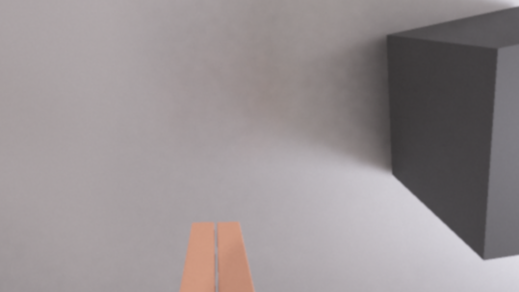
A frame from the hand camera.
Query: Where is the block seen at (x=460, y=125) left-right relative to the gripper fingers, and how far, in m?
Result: right by 0.07 meters
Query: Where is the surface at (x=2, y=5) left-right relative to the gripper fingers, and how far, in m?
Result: left by 0.08 meters
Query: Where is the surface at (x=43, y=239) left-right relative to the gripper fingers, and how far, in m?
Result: left by 0.08 meters
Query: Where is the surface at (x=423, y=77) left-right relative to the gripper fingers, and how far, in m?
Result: right by 0.07 meters
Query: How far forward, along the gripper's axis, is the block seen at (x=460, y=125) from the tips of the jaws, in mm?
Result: 10 millimeters
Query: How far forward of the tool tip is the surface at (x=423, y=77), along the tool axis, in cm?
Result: 3 centimeters
